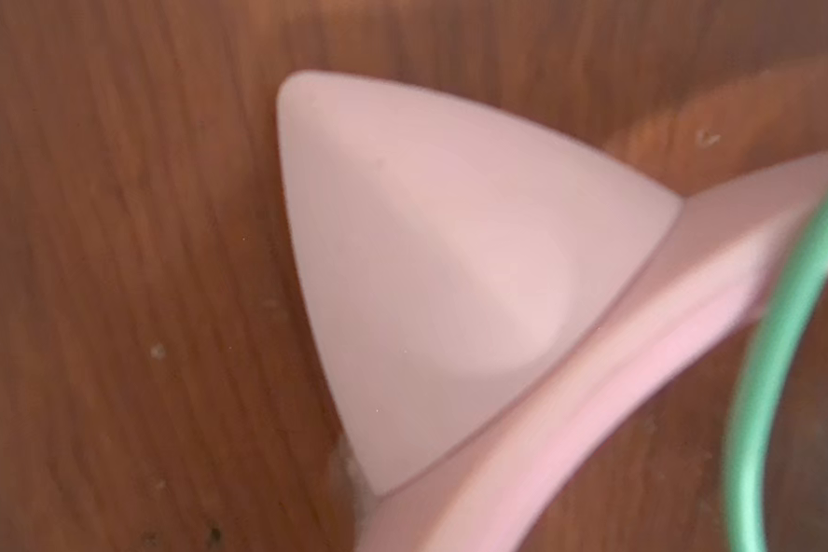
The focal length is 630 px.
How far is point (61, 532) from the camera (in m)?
0.097
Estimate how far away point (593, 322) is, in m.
0.064
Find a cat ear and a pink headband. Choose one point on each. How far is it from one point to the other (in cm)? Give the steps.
Cat ear: at (452, 297), depth ≈ 6.7 cm
Pink headband: at (514, 282), depth ≈ 6.5 cm
Difference across the image ≈ 0.6 cm
Depth difference = 6.7 − 6.5 = 0.2 cm
Total distance = √(difference across the image² + depth difference²) = √(0.6² + 0.2²) = 0.6 cm
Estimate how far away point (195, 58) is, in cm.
7.9
